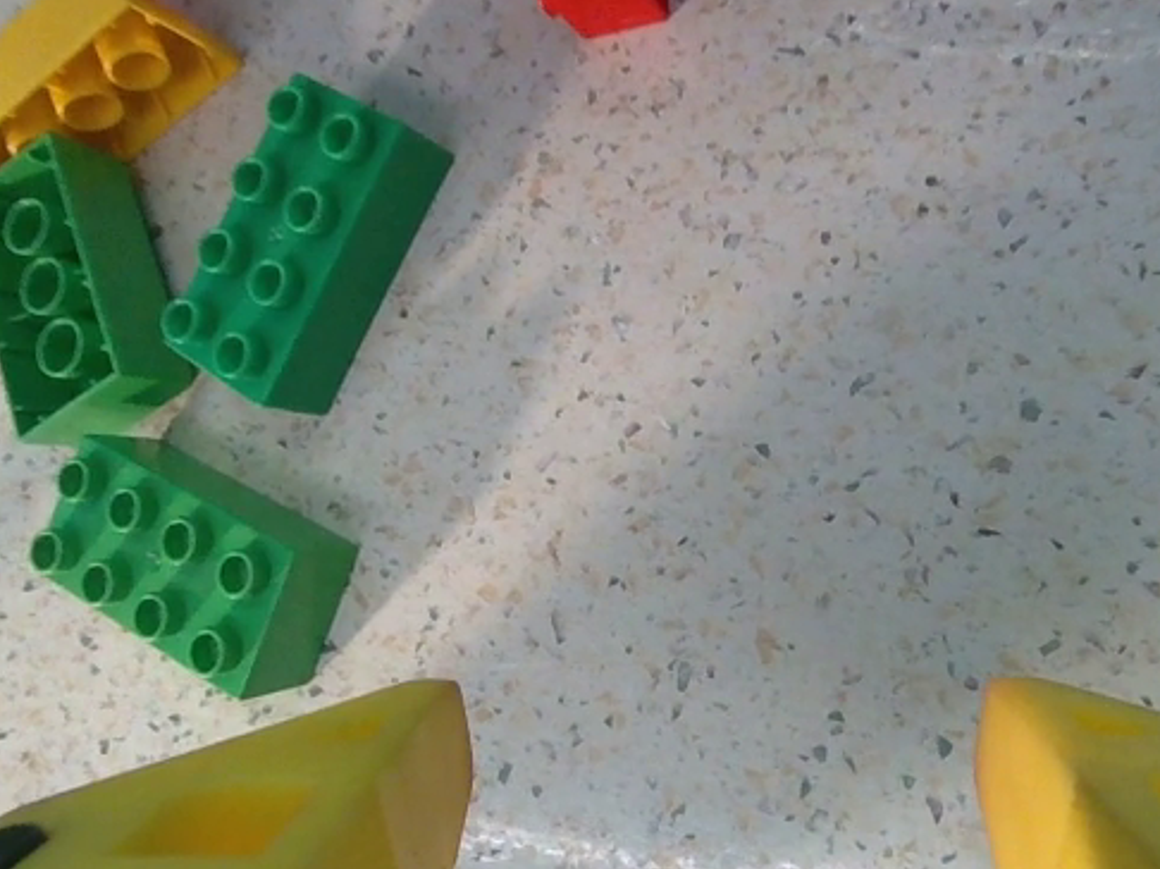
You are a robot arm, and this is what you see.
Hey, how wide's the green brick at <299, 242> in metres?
0.035 meters
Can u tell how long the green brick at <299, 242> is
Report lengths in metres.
0.063 meters
